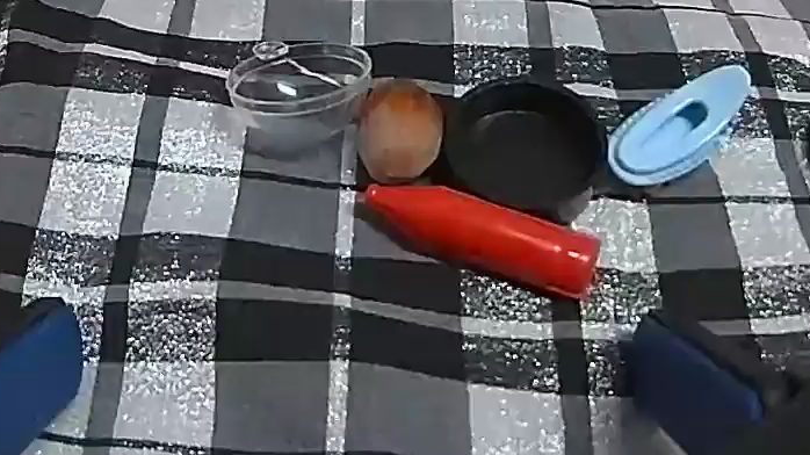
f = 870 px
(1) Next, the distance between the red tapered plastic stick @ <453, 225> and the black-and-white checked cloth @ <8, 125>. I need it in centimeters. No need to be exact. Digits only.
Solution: 10
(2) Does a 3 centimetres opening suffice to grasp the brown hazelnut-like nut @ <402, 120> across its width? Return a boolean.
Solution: True
